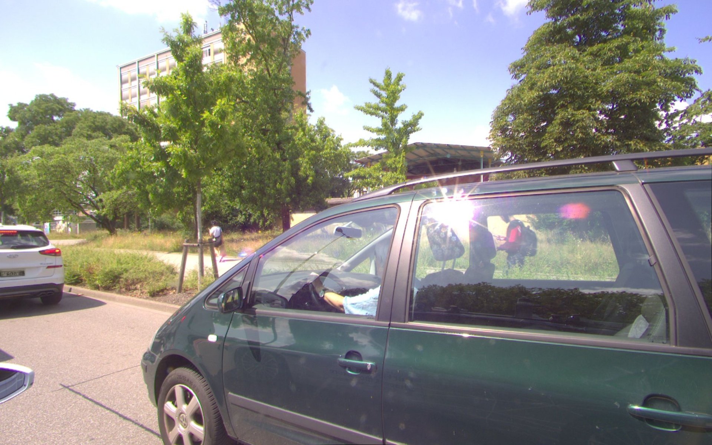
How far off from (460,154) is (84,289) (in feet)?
141

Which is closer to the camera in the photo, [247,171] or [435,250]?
[435,250]

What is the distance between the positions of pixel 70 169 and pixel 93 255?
80.1 ft

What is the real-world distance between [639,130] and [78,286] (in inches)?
698

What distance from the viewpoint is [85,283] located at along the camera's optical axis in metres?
9.78

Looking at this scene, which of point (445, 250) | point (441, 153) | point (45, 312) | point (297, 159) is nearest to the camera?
point (445, 250)

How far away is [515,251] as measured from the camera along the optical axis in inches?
55.5

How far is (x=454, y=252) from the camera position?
63.3 inches

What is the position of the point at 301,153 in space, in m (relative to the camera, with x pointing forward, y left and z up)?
(19.75, 2.97, 3.94)

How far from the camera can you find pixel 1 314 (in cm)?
671

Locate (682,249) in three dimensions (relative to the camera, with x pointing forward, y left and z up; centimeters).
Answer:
(113, -102, -6)

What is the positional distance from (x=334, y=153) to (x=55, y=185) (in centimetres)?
2106

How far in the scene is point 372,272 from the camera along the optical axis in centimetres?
345

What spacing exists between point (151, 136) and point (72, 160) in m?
25.0

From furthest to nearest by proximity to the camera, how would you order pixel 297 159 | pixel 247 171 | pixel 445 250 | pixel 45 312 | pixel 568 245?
pixel 297 159 > pixel 247 171 > pixel 45 312 > pixel 445 250 > pixel 568 245

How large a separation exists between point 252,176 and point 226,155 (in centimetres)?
1125

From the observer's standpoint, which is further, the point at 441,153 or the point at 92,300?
the point at 441,153

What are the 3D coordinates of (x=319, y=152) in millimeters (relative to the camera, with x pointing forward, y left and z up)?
(18087, 1852, 3661)

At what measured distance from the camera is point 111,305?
24.8 ft

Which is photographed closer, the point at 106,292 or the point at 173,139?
the point at 173,139

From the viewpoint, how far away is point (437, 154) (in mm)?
49033

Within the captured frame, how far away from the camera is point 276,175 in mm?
19068

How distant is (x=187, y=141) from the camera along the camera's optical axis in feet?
25.6
